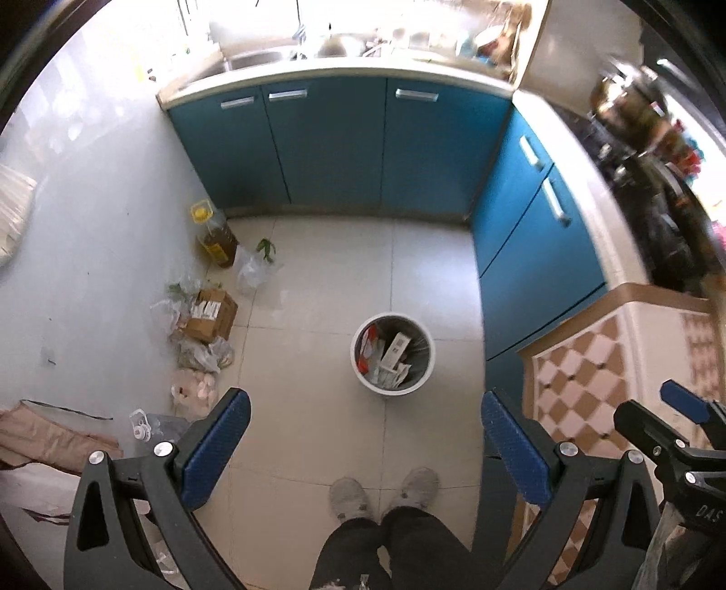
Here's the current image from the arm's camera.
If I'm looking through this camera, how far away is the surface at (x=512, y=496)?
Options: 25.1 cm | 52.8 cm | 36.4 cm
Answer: 52.8 cm
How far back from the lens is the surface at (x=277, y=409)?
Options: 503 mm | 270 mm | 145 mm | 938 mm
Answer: 938 mm
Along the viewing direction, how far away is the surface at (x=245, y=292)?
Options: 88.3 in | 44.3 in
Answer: 44.3 in
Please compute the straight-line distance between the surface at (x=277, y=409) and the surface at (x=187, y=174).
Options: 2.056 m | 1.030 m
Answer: 1.030 m
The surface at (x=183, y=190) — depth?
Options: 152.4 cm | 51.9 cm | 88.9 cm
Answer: 88.9 cm
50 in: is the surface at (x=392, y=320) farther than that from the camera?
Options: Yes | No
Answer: No
